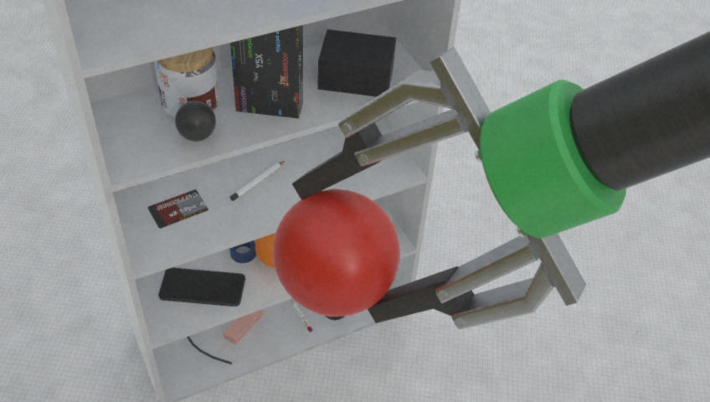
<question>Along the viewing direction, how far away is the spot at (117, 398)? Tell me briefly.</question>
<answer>I'd estimate 152.4 cm.</answer>
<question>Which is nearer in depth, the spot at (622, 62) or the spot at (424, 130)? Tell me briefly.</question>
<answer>The spot at (424, 130) is closer to the camera.</answer>
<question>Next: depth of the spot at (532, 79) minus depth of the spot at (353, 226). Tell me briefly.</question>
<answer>188.2 cm.</answer>
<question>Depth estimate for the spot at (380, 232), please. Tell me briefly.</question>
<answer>That's 36.6 cm.</answer>
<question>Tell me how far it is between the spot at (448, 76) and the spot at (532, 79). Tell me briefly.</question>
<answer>Looks like 199.8 cm.</answer>
